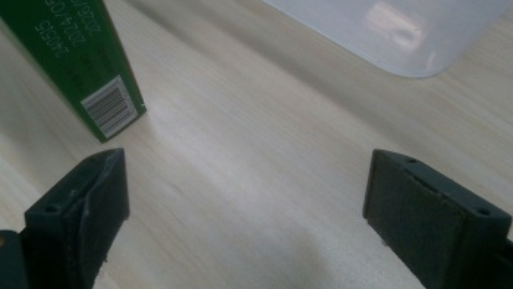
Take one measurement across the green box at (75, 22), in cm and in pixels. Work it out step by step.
Real size: about 2.9 cm
Edge pixels: (32, 57), (103, 0)
Size in pixels = sqrt((103 - 32)^2 + (57 - 0)^2) = 91 px
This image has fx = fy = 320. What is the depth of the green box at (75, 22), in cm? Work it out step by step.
Distance = focal length * real size / size in pixels = 320 * 2.9 / 91 = 10.2 cm
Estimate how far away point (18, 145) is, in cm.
15.3
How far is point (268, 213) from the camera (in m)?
0.135
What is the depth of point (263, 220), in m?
0.134
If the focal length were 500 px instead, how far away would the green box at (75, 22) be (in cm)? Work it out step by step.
Distance = focal length * real size / size in pixels = 500 * 2.9 / 91 = 15.9 cm
